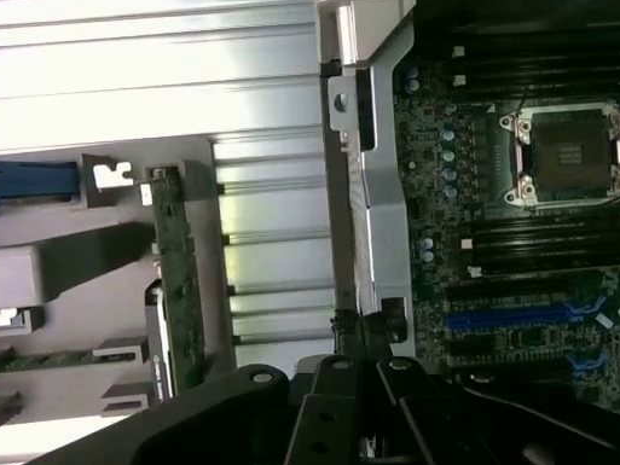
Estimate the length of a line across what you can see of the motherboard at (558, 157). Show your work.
True size ~ 26.2 cm
Edge pixels: (558, 34), (558, 384)
Apparent size = 384 - 34 = 350 px
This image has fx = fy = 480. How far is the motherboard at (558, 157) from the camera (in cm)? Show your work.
Distance = focal length * true size / apparent size = 480 * 26.2 / 350 = 35.9 cm
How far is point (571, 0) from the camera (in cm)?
29.3
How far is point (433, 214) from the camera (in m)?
0.35
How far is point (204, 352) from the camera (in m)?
0.36
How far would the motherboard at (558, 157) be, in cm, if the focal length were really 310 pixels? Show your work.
Distance = focal length * true size / apparent size = 310 * 26.2 / 350 = 23.2 cm
